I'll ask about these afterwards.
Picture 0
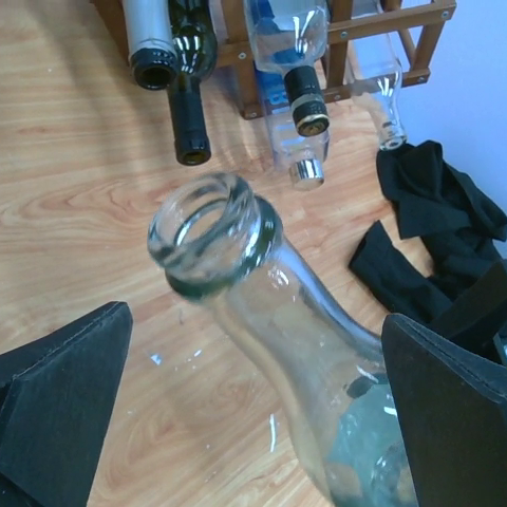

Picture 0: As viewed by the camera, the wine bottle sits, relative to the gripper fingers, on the left.
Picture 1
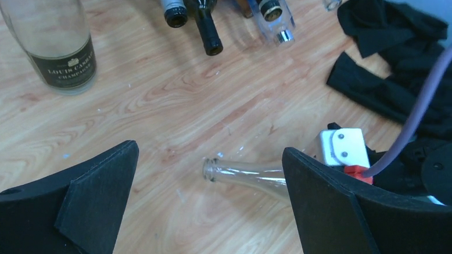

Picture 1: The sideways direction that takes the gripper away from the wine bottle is right.
